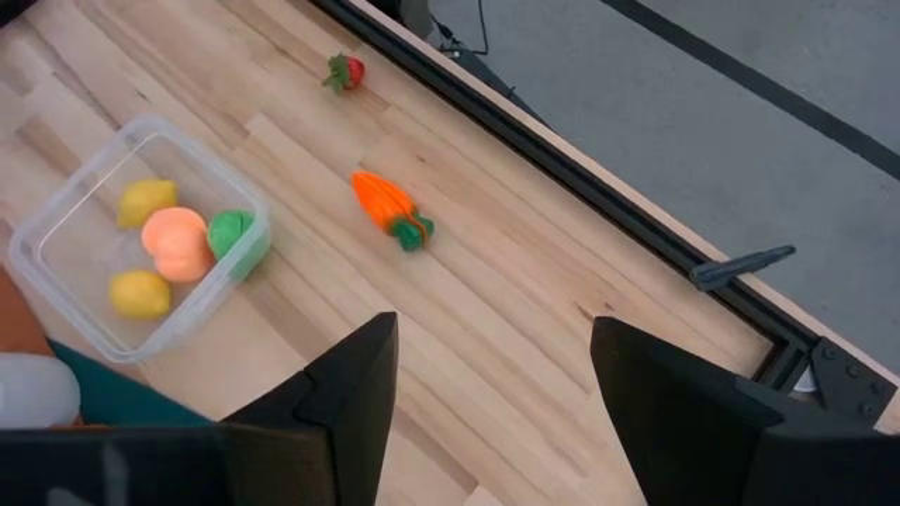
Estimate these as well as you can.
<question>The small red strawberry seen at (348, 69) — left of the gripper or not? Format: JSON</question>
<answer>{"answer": true}</answer>
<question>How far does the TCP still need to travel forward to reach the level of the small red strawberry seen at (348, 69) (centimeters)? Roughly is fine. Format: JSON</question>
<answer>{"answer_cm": 40}</answer>
